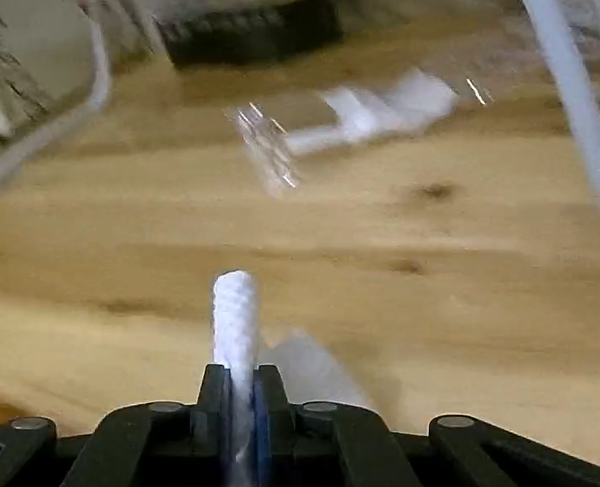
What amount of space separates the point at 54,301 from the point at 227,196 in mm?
121

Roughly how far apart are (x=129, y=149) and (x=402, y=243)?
0.956 ft

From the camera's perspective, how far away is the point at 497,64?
0.388 meters

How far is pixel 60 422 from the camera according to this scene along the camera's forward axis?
0.234 metres

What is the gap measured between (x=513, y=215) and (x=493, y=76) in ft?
0.463

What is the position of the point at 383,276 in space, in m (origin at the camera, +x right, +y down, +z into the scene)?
(0.036, 0.014, 0.270)

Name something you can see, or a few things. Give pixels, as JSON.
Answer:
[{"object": "white cloth", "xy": [234, 328]}]

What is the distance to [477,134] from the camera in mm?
361

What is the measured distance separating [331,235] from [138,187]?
0.173 metres

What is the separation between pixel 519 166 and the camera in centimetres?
32.0

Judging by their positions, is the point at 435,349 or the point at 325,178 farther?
the point at 325,178

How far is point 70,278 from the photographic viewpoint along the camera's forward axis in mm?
334

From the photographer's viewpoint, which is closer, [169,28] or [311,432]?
[311,432]

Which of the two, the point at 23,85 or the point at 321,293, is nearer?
the point at 321,293

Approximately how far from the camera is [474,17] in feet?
1.869

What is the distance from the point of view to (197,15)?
62.7cm

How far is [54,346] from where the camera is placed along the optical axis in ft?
0.923

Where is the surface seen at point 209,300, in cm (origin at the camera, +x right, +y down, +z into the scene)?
(-4.2, 2.6, 28.5)
